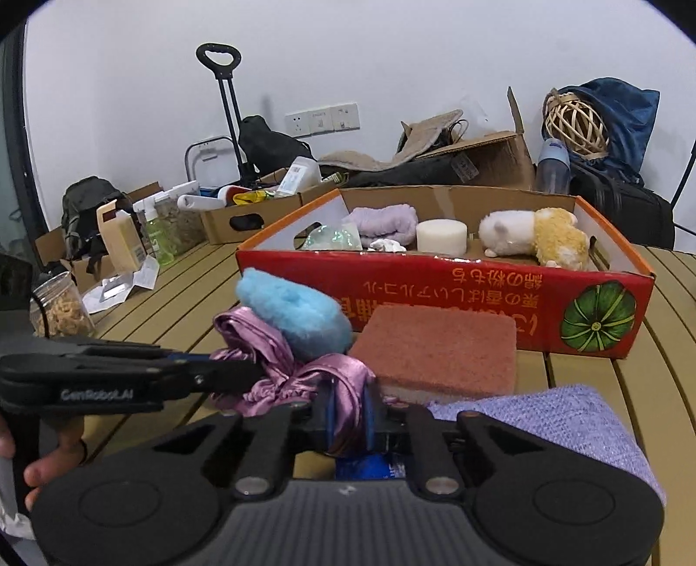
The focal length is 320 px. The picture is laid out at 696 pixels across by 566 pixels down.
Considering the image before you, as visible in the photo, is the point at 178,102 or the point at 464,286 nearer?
the point at 464,286

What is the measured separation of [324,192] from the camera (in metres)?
0.518

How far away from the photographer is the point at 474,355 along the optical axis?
0.173 metres

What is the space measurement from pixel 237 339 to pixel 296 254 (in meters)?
0.086

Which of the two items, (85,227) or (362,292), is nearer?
(362,292)

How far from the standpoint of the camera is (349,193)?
430 millimetres

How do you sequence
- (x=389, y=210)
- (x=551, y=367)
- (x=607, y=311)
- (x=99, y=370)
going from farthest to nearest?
(x=389, y=210)
(x=551, y=367)
(x=607, y=311)
(x=99, y=370)

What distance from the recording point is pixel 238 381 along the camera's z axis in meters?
0.169

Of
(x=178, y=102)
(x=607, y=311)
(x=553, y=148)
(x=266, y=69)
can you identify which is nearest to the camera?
(x=607, y=311)

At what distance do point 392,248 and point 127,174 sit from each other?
164.1cm

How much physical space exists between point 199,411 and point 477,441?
197 millimetres

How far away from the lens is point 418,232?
1.175ft

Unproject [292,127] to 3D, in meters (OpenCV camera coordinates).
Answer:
(-0.197, -0.650, 0.978)

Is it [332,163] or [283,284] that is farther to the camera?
[332,163]

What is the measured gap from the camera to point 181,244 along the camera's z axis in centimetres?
55.0

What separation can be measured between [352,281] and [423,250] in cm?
16.0

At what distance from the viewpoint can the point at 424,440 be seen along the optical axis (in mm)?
76

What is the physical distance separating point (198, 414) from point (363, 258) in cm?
16.0

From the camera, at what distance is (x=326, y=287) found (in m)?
0.243

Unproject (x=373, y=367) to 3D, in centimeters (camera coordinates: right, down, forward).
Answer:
(1.3, 2.9, 17.9)

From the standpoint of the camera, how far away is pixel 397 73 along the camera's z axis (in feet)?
2.569

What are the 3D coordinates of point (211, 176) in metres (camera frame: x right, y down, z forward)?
(-0.573, -0.572, 1.169)

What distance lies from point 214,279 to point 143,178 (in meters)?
1.336
